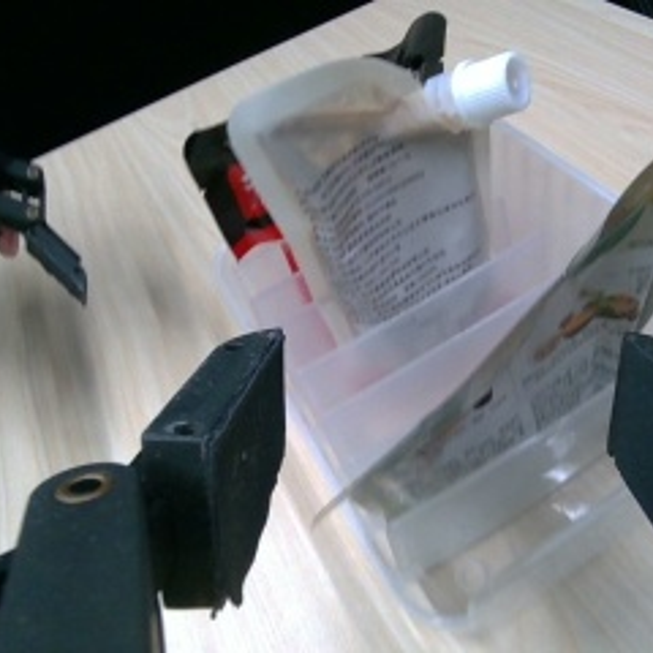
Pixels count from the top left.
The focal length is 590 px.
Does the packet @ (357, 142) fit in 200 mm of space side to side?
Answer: Yes.
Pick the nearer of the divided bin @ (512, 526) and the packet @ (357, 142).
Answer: packet
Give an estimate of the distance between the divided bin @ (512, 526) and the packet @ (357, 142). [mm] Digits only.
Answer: 163
